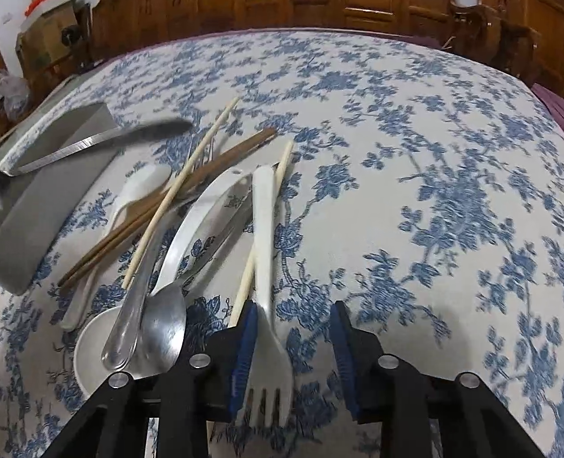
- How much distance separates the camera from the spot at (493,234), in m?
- About 0.145 meters from the camera.
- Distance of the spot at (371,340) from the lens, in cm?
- I'd say 9.0 centimeters.
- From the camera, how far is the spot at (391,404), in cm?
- Maybe 5.7 centimeters.
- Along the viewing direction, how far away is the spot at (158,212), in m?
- Approximately 0.163 meters.
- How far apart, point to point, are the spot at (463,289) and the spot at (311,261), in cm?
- The distance is about 9.0 centimeters.
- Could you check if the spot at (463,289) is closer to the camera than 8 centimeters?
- Nope.
